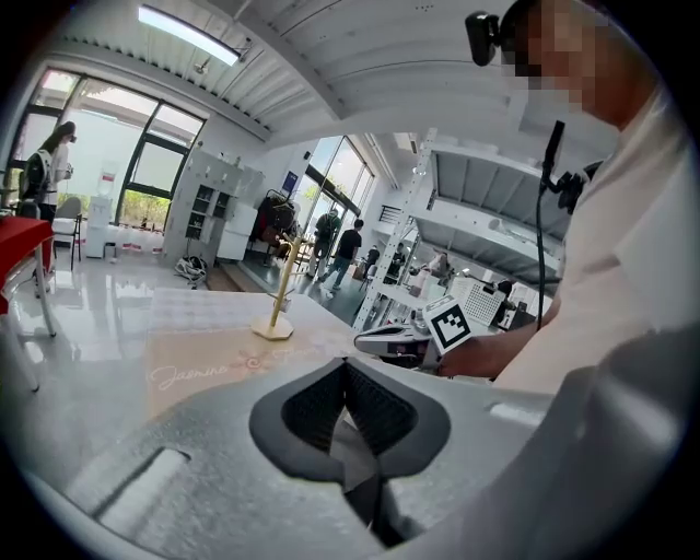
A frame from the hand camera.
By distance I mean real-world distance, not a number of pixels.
point column 345, row 212 ↔ point column 249, row 188 distance - 369 centimetres.
line length point column 327, row 155 to point column 231, row 240 - 354 centimetres.
point column 385, row 289 → point column 323, row 349 length - 43 centimetres.
point column 231, row 240 range from camera - 253 centimetres.
point column 345, row 212 farther than point column 327, row 155 by - 164 centimetres.
camera range to point column 385, row 289 - 82 centimetres.
